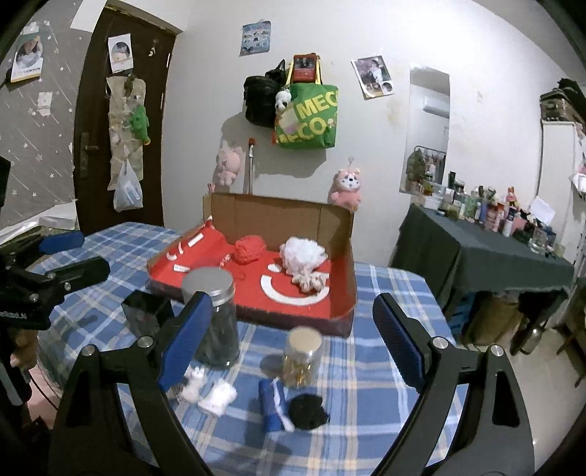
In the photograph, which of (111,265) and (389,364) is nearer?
(389,364)

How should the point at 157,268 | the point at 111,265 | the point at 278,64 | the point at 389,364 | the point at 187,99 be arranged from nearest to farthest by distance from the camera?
the point at 389,364 < the point at 157,268 < the point at 111,265 < the point at 278,64 < the point at 187,99

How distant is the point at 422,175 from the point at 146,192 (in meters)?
1.928

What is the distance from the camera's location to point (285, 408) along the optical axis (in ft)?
0.627

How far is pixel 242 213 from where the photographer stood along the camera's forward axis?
55.3 cm

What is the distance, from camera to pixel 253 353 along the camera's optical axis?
27.7cm

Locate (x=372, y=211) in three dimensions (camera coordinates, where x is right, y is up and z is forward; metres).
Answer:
(0.513, 0.139, 1.357)

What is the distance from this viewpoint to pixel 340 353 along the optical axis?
28.4 cm

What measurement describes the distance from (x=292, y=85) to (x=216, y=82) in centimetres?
62.4

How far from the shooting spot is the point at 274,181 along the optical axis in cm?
142.3

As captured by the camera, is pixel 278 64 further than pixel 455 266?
Yes

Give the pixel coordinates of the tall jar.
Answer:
(214, 311)

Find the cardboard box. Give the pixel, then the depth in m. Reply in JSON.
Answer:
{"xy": [278, 220], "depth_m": 0.543}

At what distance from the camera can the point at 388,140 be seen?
1190 mm

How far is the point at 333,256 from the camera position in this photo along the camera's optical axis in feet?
1.793

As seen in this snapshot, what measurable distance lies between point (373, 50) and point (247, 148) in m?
1.061

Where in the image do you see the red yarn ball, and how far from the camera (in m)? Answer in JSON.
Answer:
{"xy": [249, 249], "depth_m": 0.487}

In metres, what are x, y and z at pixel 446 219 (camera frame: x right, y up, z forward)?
(0.813, 0.074, 0.984)

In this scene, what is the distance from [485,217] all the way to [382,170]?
71.8 cm

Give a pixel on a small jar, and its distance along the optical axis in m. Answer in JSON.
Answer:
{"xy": [301, 357], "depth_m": 0.206}

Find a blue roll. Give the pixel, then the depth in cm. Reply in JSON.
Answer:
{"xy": [273, 405], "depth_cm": 19.2}

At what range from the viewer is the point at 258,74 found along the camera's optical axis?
3.917 ft

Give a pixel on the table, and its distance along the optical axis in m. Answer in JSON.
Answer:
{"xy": [406, 292], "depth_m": 0.434}
